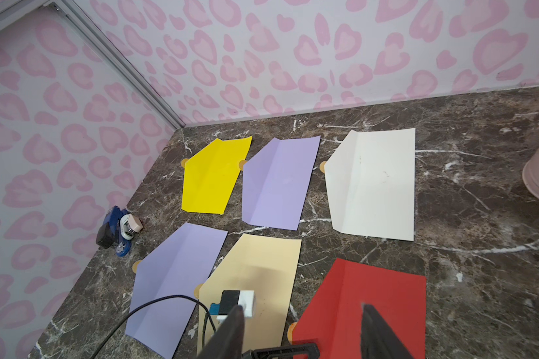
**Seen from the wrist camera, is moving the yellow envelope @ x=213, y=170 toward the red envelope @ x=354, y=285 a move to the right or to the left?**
right

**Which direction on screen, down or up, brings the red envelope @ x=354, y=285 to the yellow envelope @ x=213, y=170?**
up

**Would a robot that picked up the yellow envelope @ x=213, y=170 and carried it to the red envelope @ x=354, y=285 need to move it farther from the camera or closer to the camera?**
closer

